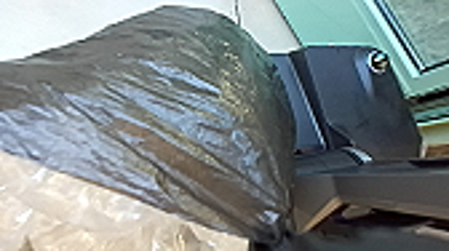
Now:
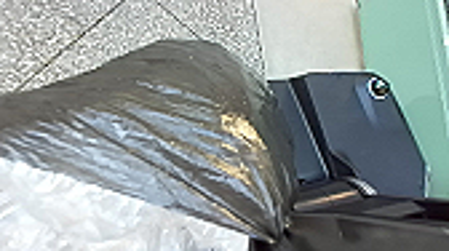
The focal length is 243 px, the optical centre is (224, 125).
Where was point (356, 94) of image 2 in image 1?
[356, 69]
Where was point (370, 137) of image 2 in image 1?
[367, 110]
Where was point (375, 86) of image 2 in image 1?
[375, 60]
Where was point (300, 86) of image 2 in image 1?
[300, 61]
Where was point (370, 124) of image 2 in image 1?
[368, 97]
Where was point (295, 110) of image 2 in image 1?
[294, 84]
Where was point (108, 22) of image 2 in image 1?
out of view
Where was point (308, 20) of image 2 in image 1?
out of view
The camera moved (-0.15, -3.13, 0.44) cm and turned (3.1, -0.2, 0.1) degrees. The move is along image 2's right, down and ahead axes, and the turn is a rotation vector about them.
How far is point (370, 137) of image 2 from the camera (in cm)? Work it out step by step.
In image 1: (367, 110)
Lens distortion: small
Corrected for the turn = (367, 110) rotated by (-3.1, 0.2, -0.1) degrees = (368, 123)
Parallax in y = 123 − 137 = -14 px
Pixels from centre = 123 − 125 = -2 px
Depth = (focal length × move down − pixels from centre × move ahead) ÷ parallax = (243 × (-3.13) − (-2) × 0.44) ÷ (-14) = (-760.59 − (-0.88)) ÷ (-14) = -759.71 ÷ (-14) = 54.3 cm
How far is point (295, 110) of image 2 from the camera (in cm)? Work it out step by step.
In image 1: (294, 84)
Lens distortion: small
Corrected for the turn = (294, 84) rotated by (-3.1, 0.2, -0.1) degrees = (294, 97)
Parallax in y = 97 − 110 = -13 px
Pixels from centre = 97 − 125 = -28 px
Depth = (focal length × move down − pixels from centre × move ahead) ÷ parallax = (243 × (-3.13) − (-28) × 0.44) ÷ (-13) = (-760.59 − (-12.32)) ÷ (-13) = -748.27 ÷ (-13) = 57.6 cm
